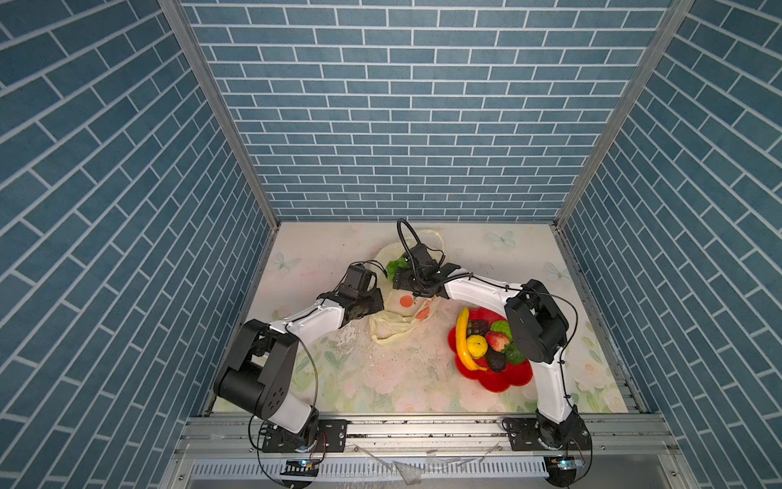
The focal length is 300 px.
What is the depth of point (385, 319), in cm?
87.5
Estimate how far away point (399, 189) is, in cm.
114.8
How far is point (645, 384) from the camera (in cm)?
84.0
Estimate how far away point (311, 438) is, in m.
0.675
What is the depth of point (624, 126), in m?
0.919
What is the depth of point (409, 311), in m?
0.969
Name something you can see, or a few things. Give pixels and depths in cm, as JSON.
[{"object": "yellow banana toy", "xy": [461, 324], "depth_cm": 87.2}, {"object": "yellow lemon toy", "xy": [477, 345], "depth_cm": 84.4}, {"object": "aluminium front rail frame", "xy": [378, 453], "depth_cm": 73.2}]
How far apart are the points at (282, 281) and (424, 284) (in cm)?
59.2
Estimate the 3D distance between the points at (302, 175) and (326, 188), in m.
0.097
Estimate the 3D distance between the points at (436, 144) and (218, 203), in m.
0.707
